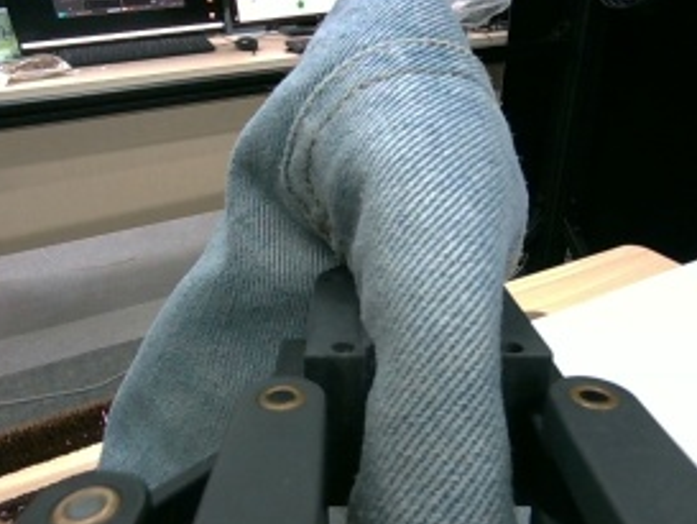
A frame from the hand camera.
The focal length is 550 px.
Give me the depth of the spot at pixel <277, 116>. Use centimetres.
10.5 centimetres

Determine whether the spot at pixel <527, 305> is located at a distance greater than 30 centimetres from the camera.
Yep

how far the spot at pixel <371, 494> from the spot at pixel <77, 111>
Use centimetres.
112.1 centimetres

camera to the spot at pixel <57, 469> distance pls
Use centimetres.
36.4 centimetres

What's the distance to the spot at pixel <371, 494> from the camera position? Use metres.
0.071 metres

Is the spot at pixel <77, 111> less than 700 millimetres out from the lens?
Nope

